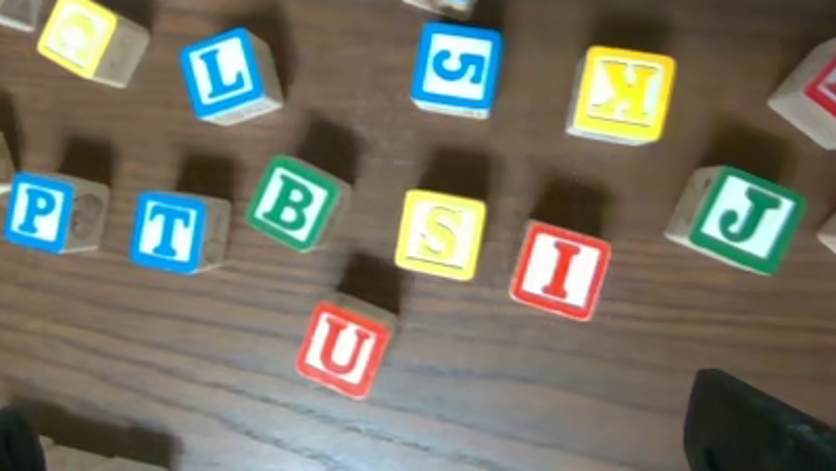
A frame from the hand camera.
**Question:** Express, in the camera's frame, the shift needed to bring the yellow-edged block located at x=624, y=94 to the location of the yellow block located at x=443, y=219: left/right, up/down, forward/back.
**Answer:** left by 2.5 inches; down by 1.8 inches; forward by 0.6 inches

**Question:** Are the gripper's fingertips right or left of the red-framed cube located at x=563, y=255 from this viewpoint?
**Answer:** left

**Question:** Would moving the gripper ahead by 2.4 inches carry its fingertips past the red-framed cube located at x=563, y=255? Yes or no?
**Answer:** no

